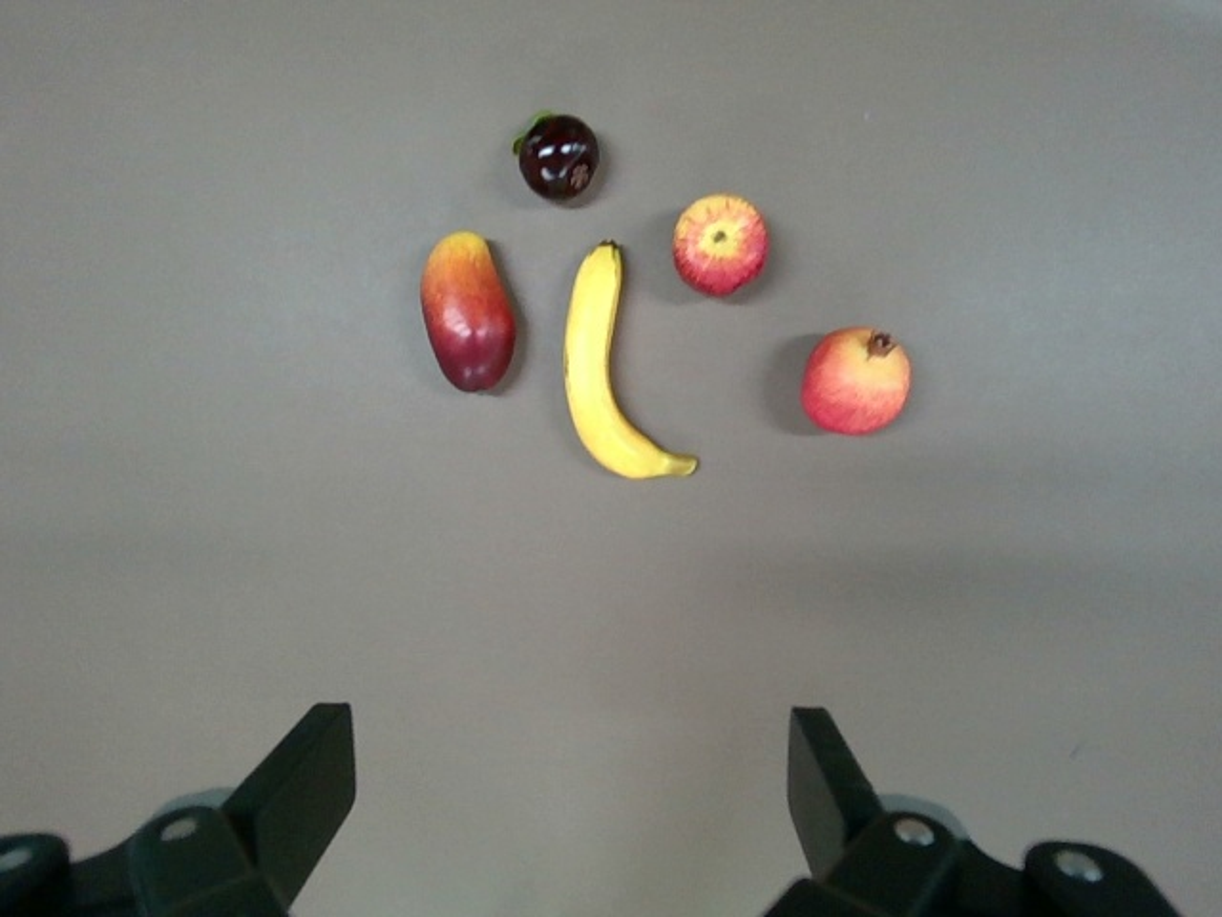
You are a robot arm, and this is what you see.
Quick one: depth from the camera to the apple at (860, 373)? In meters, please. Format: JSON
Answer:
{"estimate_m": 0.515}
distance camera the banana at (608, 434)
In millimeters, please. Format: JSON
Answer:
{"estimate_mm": 570}
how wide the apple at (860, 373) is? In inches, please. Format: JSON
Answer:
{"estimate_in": 2.9}
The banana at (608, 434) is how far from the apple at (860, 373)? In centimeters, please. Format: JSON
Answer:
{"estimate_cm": 18.9}
